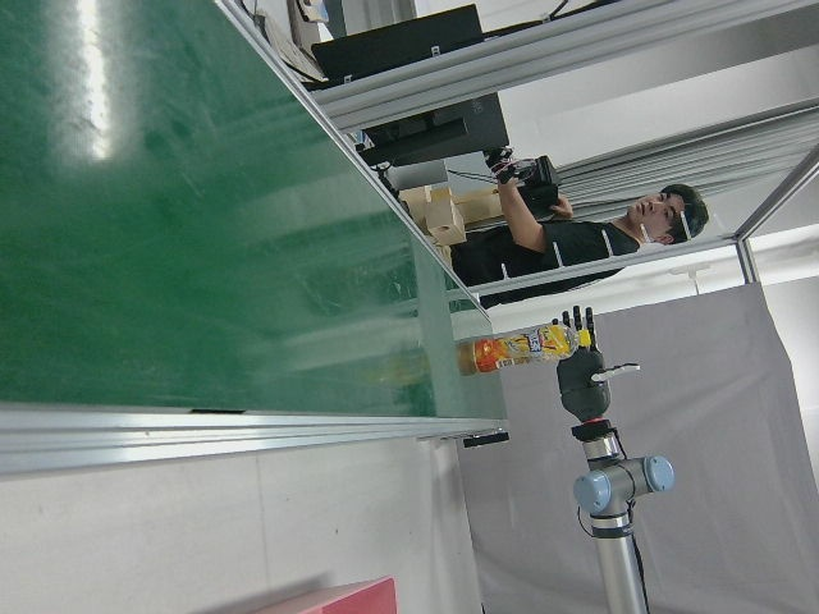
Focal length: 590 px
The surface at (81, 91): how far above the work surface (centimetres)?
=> 0.0
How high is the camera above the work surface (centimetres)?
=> 15.3
